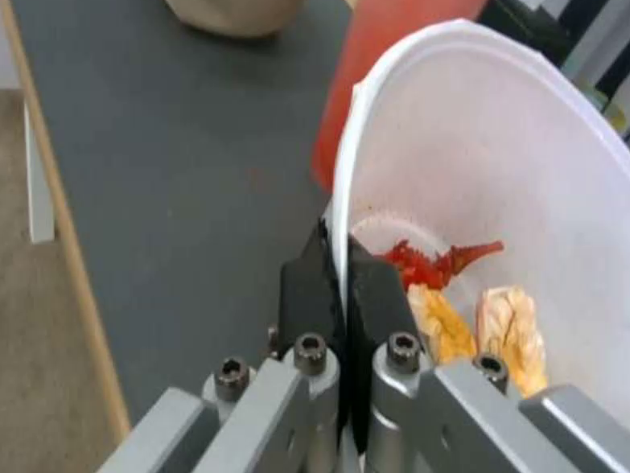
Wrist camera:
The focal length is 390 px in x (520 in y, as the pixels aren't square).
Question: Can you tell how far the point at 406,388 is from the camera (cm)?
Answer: Around 8.5 centimetres

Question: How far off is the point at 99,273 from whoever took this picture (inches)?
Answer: Around 9.2 inches

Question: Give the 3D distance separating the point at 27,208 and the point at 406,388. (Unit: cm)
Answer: Around 126.4 centimetres

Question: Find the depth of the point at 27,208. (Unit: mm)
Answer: Around 1043 millimetres

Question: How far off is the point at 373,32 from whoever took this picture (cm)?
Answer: Around 24.4 centimetres

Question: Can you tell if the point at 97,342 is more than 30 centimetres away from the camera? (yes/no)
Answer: No

